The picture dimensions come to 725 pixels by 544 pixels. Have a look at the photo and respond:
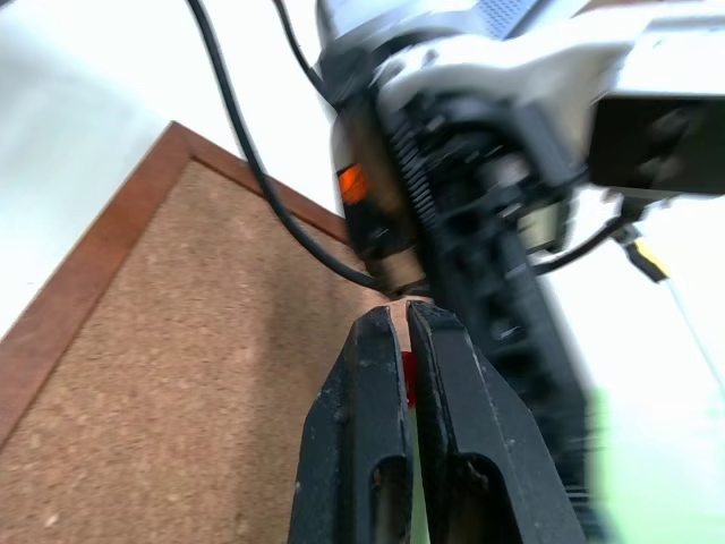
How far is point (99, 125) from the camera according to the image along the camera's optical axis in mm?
210

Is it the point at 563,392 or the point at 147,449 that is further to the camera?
the point at 147,449

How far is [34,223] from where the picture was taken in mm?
167

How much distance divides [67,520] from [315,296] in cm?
13.3

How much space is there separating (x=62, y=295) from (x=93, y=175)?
2.64 inches

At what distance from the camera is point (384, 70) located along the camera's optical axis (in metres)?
0.131

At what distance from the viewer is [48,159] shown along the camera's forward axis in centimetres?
18.6

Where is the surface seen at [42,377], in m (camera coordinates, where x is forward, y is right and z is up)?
(0.136, -0.097, -0.032)

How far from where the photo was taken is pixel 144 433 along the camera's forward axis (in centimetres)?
14.7

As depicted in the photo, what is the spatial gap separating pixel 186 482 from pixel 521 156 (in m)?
0.144

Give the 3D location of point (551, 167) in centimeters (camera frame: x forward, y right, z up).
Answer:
(10.5, 4.6, 2.5)

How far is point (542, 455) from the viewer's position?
62 mm

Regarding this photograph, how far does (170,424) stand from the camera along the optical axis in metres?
0.154

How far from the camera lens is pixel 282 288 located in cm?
21.7

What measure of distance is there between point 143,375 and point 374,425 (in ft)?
0.402

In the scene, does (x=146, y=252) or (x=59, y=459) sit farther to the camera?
(x=146, y=252)

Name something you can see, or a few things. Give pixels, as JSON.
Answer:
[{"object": "pin", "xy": [406, 380]}]

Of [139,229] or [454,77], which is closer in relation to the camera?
[454,77]
